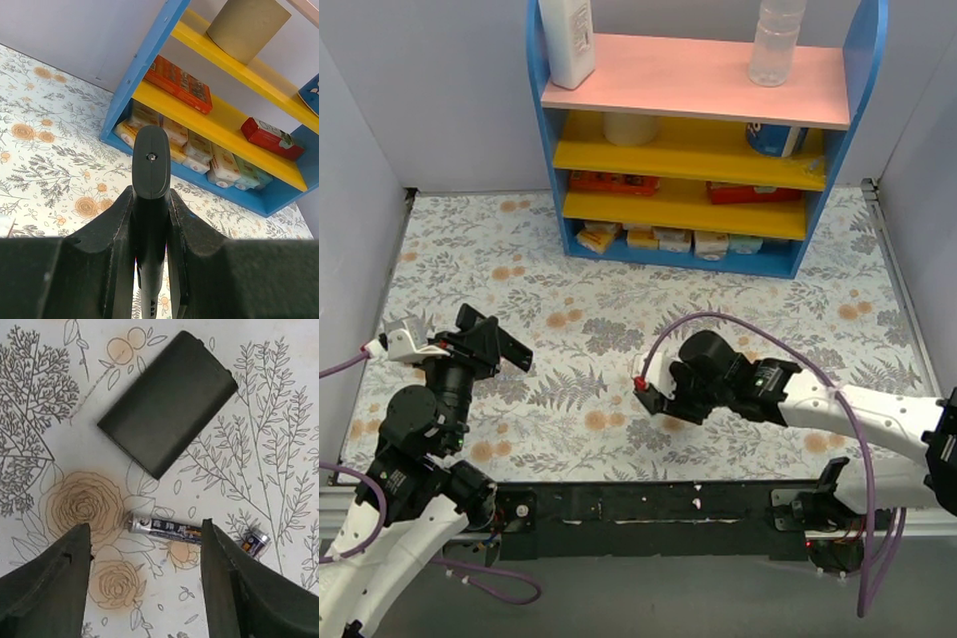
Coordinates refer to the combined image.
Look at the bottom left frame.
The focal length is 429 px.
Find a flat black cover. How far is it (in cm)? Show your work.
Pixel: (168, 404)
Edges: (126, 453), (212, 355)
Size in the image = √((212 - 126)² + (453 - 355)²) = 130 px
True size ≈ 6.2 cm
Depth = focal length × true size / size in the image = 429 × 6.2 / 130 = 20.5 cm
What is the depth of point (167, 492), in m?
0.214
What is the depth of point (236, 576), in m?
0.095
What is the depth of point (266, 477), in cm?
22.3
